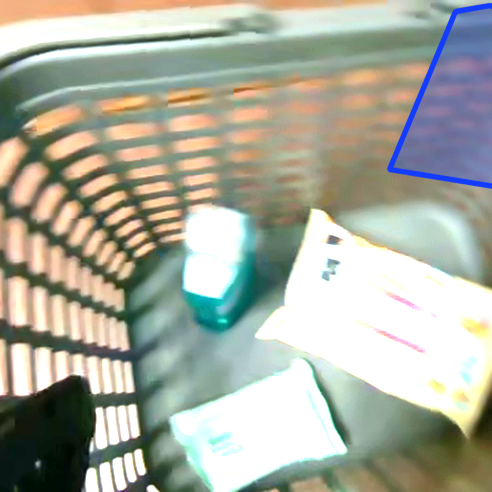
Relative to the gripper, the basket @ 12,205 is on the left.
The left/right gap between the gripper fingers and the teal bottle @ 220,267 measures 0.05 m left.
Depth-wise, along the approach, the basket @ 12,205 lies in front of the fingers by 0.15 m.
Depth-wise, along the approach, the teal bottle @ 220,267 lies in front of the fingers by 0.18 m.
